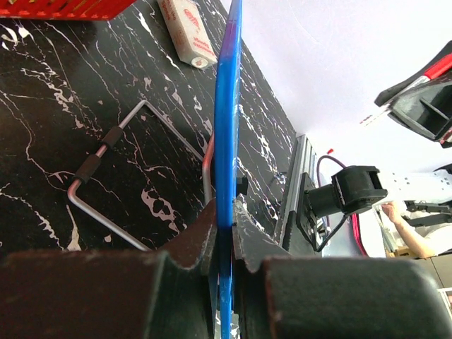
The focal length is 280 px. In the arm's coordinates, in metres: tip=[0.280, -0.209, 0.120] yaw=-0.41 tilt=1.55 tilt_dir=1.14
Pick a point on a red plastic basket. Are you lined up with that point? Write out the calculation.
Red plastic basket: at (88, 12)
Where the gripper would land if it went straight down: (107, 256)
Gap right in the image: about -0.100 m
Gap up in the image: about 0.189 m
Image right, in the arm's axes = (cos(yaw), sin(yaw)) = (cos(-0.41), sin(-0.41)) = (0.917, -0.399)
Image up, in the arm's axes = (-sin(yaw), cos(yaw)) = (0.399, 0.917)
Move = gap right * image right + gap up * image up = -0.100 * (0.917, -0.399) + 0.189 * (0.399, 0.917) = (-0.016, 0.213) m
Goal = tip + move = (0.280, -0.209) + (-0.016, 0.213) = (0.264, 0.004) m
Distance to move = sqrt((-0.016)^2 + 0.213^2) = 0.214 m
Lined up (within 0.02 m)? 0.214 >= 0.02, so no
